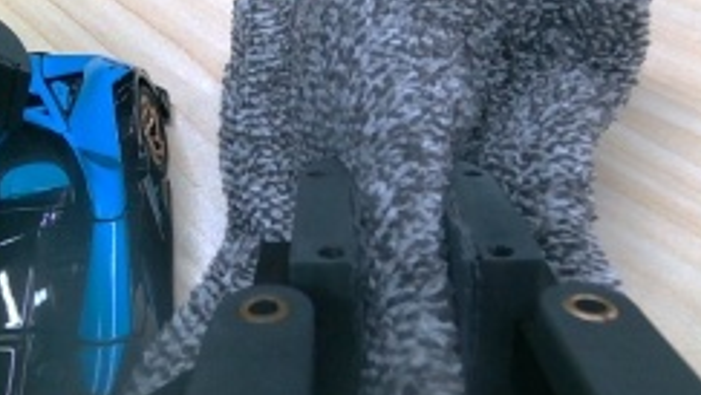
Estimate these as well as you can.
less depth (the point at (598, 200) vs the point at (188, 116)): the point at (598, 200)
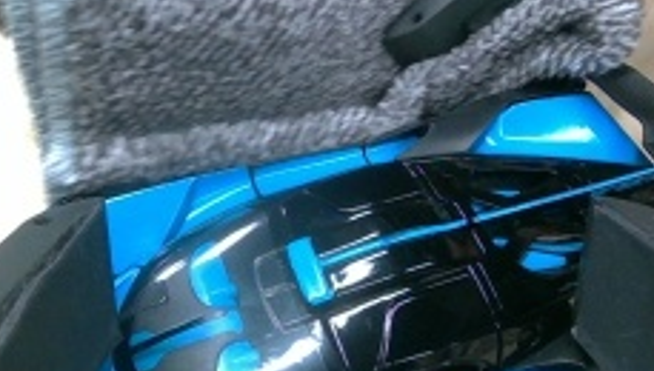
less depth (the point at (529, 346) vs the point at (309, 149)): the point at (529, 346)
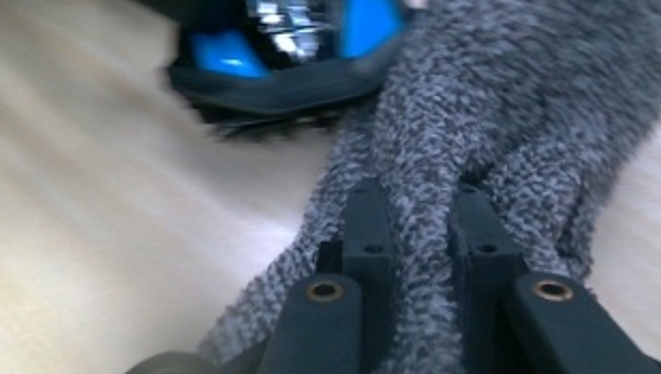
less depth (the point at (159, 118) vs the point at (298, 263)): the point at (298, 263)
